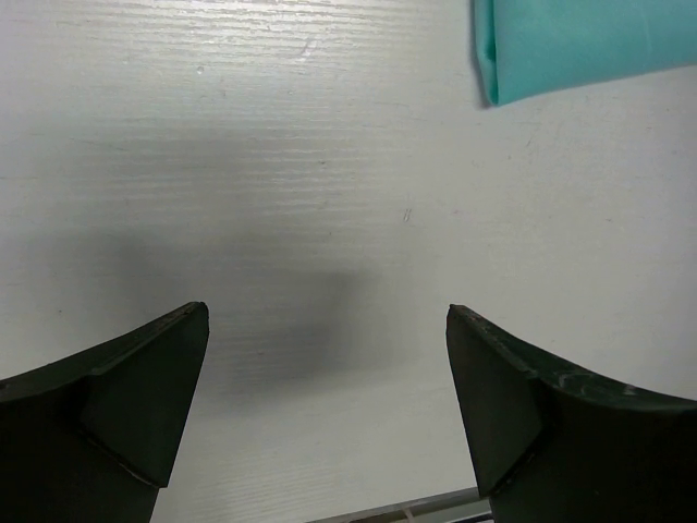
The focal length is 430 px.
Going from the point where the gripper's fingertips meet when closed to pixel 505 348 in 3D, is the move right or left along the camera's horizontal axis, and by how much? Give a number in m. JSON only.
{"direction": "right", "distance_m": 0.044}

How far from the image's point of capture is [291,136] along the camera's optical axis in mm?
176

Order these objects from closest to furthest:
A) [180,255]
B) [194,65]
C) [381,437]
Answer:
[194,65]
[180,255]
[381,437]

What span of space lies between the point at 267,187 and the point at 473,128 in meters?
0.098

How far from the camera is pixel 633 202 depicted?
9.35 inches

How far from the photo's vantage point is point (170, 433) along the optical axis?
11.9 cm

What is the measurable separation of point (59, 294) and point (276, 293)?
0.091 metres

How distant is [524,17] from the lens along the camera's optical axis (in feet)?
0.570

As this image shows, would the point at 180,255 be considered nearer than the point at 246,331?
Yes

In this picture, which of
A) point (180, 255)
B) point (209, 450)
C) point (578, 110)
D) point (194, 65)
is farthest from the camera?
point (209, 450)

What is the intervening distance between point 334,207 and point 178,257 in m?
0.072

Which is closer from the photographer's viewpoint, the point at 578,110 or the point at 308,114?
the point at 308,114

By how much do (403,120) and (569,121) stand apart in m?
0.087

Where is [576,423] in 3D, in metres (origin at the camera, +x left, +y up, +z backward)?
(-0.037, -0.025, -0.066)

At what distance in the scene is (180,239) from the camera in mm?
181

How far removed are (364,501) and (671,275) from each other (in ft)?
0.805

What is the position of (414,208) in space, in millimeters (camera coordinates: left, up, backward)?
(-35, 27, -204)

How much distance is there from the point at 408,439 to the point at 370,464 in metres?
0.028

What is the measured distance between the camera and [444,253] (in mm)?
218

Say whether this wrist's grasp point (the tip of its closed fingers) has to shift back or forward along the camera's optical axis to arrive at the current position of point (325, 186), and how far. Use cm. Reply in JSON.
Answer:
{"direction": "forward", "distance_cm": 3.9}

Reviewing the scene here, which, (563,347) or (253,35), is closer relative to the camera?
(253,35)

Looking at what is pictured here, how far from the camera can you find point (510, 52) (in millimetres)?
179

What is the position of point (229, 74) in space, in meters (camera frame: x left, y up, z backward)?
(0.042, 0.073, -0.162)

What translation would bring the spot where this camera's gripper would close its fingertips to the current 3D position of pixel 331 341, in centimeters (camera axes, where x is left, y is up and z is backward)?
(-0.1, -2.2, -7.2)

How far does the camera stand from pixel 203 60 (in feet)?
0.517

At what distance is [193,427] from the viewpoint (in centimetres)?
22.0

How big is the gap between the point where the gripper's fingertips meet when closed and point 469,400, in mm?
55
